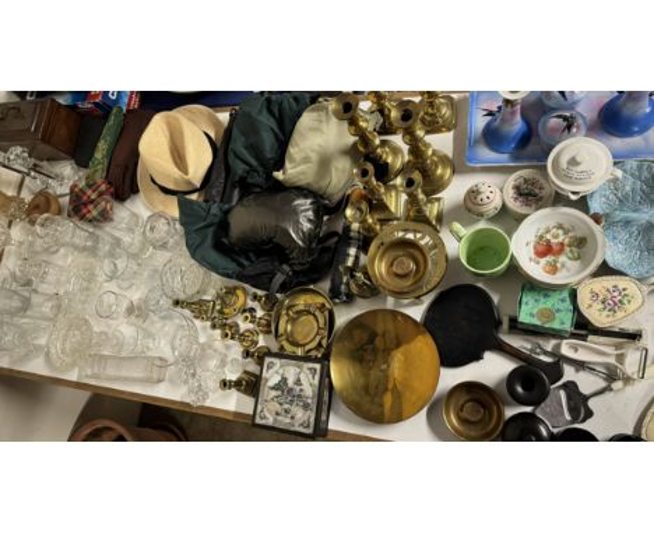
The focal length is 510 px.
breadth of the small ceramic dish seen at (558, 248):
160 millimeters
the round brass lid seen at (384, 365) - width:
208 millimeters
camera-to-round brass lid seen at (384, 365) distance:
938 millimeters
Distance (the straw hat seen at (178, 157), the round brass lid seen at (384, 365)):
687 millimeters
